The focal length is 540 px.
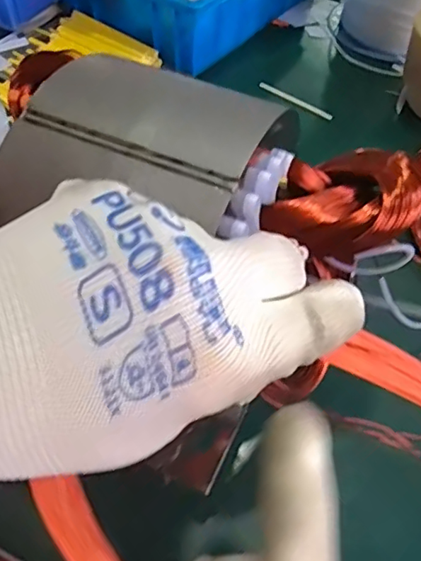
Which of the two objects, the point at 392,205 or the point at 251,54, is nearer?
the point at 392,205

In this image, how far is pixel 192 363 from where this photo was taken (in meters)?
0.128

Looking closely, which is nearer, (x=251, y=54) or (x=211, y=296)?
(x=211, y=296)

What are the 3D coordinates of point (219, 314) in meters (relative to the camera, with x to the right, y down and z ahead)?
(0.002, 0.008, 0.134)

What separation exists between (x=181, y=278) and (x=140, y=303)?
0.038ft

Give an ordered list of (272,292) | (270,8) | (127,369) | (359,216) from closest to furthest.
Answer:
(127,369) < (272,292) < (359,216) < (270,8)

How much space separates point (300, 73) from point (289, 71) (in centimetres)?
1.2

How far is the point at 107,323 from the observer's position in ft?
0.433

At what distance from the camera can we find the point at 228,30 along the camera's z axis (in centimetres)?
55.3

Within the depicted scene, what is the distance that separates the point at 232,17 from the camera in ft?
1.781

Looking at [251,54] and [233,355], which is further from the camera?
[251,54]

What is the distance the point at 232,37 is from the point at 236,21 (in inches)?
0.76

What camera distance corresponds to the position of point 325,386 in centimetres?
35.0

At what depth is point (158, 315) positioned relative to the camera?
0.430ft

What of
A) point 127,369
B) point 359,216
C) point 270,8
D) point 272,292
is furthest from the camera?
point 270,8

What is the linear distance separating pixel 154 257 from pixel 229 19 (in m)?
0.487

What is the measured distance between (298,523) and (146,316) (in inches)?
2.41

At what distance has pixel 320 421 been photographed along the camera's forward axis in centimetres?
14.6

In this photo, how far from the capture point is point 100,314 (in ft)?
0.435

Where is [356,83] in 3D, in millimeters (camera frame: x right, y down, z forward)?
(160, -215, 574)

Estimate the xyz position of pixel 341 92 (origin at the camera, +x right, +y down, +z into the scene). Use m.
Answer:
(0.142, -0.204, 0.570)

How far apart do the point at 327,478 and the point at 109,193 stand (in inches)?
3.77

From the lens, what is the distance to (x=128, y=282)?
0.436 feet
